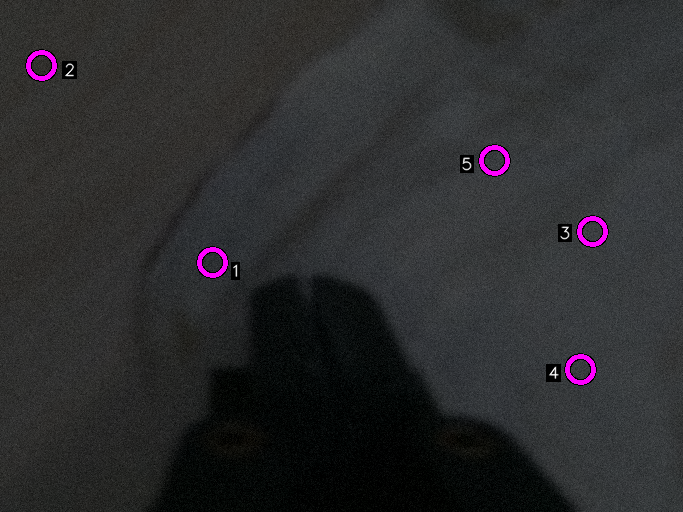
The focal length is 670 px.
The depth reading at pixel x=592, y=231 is sixteen centimetres.
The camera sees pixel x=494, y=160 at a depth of fifteen centimetres.
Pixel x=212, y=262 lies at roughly fifteen centimetres from the camera.
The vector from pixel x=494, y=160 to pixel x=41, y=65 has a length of twelve centimetres.
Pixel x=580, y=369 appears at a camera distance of sixteen centimetres.
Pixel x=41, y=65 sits seventeen centimetres from the camera.
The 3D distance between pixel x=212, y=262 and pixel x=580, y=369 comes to nine centimetres.
